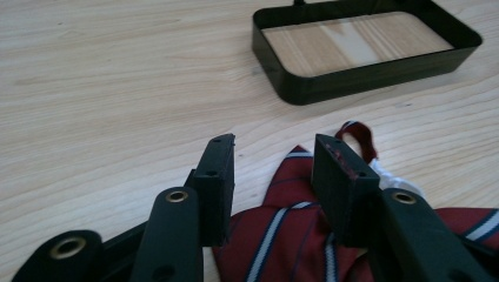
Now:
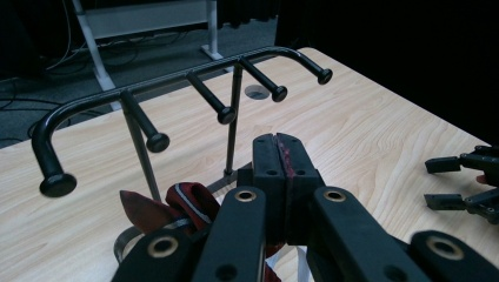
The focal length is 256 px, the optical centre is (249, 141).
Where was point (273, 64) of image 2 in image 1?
out of view
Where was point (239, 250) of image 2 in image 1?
on the gripper
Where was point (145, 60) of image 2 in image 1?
out of view
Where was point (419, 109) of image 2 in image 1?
out of view
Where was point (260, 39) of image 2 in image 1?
out of view
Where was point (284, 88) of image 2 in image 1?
out of view
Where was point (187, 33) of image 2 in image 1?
out of view
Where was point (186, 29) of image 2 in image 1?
out of view
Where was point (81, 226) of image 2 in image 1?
[211, 15]
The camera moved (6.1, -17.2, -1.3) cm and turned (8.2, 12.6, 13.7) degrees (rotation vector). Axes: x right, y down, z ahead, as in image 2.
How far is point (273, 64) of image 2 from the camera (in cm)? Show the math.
Match in image 1: out of view, so can't triangulate
Depth by eye ≈ 57.2 cm
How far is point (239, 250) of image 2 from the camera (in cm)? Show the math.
Match in image 1: it moves with the camera, so can't triangulate
Depth by eye ≈ 5.3 cm
